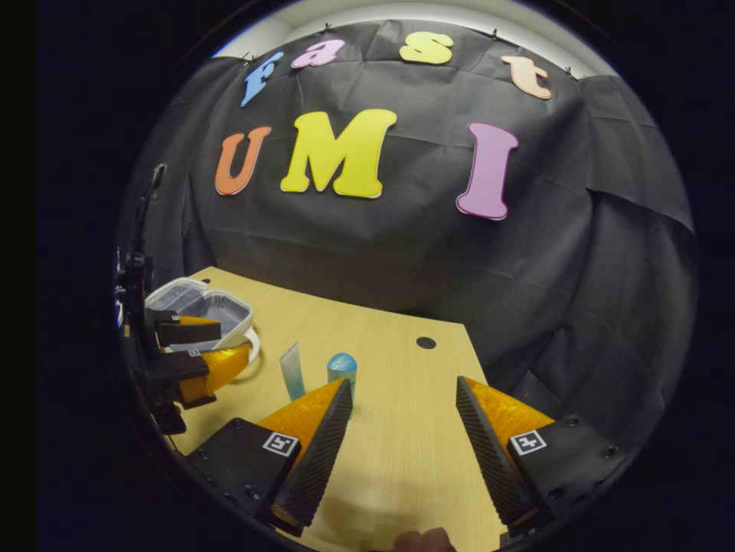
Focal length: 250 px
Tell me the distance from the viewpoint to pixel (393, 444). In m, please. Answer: 0.308 m.
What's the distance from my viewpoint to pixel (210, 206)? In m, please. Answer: 0.870 m.
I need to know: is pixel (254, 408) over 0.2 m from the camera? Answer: Yes.
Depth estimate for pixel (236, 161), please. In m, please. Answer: 0.794 m.
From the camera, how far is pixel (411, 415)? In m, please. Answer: 0.376 m.
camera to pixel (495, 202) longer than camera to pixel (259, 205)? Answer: No.
